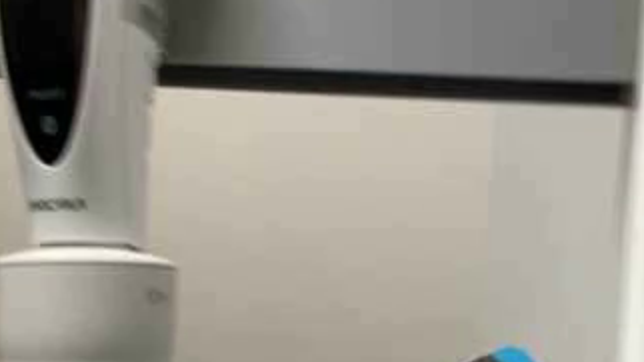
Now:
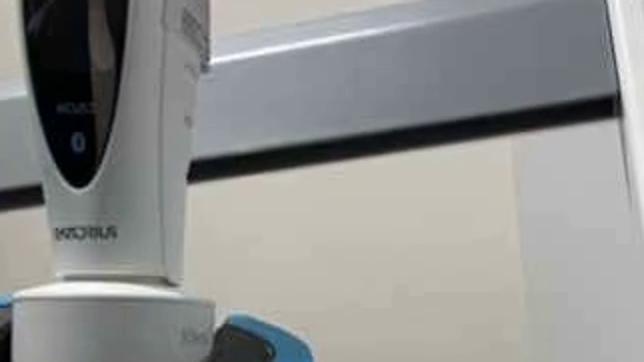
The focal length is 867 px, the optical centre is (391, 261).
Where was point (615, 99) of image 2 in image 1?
[628, 86]
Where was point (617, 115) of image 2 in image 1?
[626, 104]
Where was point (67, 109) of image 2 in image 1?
on the gripper
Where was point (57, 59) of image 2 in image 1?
on the gripper
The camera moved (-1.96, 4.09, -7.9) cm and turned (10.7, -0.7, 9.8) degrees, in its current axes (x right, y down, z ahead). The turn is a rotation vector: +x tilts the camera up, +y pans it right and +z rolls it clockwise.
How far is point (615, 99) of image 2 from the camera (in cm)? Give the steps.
In image 1: (628, 86)
Lens distortion: small
Corrected for the turn = (628, 86) rotated by (-10.7, 0.7, -9.8) degrees = (615, 212)
Parallax in y = 212 - 99 = 113 px
Pixels from centre = 212 - 261 = -49 px
Depth = (focal length × move down - pixels from centre × move ahead) / parallax = (867 × 4.09 - (-49) × (-7.9)) / 113 = (3546.03 - 387.1) / 113 = 3158.93 / 113 = 28.0 cm
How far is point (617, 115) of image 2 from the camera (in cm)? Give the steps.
In image 1: (626, 104)
Lens distortion: small
Corrected for the turn = (626, 104) rotated by (-10.7, 0.7, -9.8) degrees = (617, 229)
Parallax in y = 229 - 115 = 114 px
Pixels from centre = 229 - 261 = -32 px
Depth = (focal length × move down - pixels from centre × move ahead) / parallax = (867 × 4.09 - (-32) × (-7.9)) / 114 = (3546.03 - 252.8) / 114 = 3293.23 / 114 = 28.9 cm
